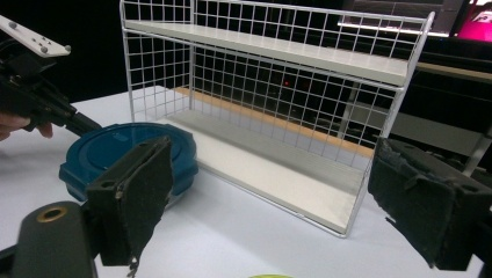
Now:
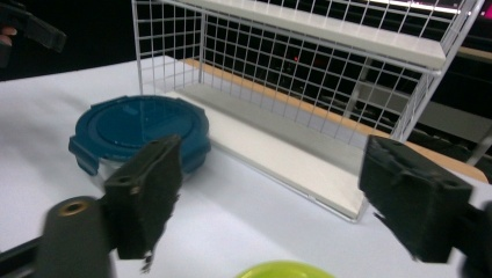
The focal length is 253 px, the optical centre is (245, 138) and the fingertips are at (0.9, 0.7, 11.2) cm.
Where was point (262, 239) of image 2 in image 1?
[251, 256]
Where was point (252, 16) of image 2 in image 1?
[236, 46]
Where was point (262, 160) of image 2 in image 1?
[250, 180]
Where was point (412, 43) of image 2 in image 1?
[383, 64]
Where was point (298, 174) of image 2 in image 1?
[286, 192]
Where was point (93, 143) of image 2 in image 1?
[83, 169]
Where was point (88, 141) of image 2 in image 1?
[79, 168]
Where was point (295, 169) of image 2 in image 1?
[283, 188]
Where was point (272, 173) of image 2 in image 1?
[260, 192]
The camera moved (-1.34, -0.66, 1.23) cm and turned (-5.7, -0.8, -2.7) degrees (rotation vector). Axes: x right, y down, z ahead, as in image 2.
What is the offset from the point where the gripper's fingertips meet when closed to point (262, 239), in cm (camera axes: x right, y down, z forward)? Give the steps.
Match in image 1: (251, 256)
Lens distortion: small
Corrected for the turn = (251, 256) rotated by (5.7, 0.8, 2.7) degrees = (249, 227)
Disparity in x = 249 - 262 = -13 px
Pixels from centre = 249 - 245 = 4 px
Depth = (focal length * move right - pixels from centre * move ahead) / disparity = (253 * (-1.34) - 4 * 1.23) / (-13) = (-339.02 - 4.92) / (-13) = -343.94 / (-13) = 26.5 cm
Right of the camera = (x - centre x) * depth / focal length = (262 - 245) * 26.5 / 253 = 1.8 cm
Down from the camera = (y - centre y) * depth / focal length = (239 - 138) * 26.5 / 253 = 10.6 cm
Offset = (right, down, depth) - fingertips = (1.8, 10.6, 26.5) - (0.9, 0.7, 11.2) = (0.9, 9.9, 15.3) cm
Between the fingers? no
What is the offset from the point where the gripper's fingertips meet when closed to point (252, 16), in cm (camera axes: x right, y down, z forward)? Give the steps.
Match in image 1: (236, 46)
Lens distortion: small
Corrected for the turn = (236, 46) rotated by (5.7, 0.8, 2.7) degrees = (244, 16)
Disparity in x = 244 - 252 = -8 px, too small to triangulate
Depth by eye: about 27.4 cm
Right of the camera = (x - centre x) * depth / focal length = (252 - 245) * 27.4 / 253 = 0.8 cm
Down from the camera = (y - centre y) * depth / focal length = (16 - 138) * 27.4 / 253 = -13.2 cm
Offset = (right, down, depth) - fingertips = (0.8, -13.2, 27.4) - (0.9, 0.7, 11.2) = (-0.1, -13.9, 16.2) cm
Between the fingers? no
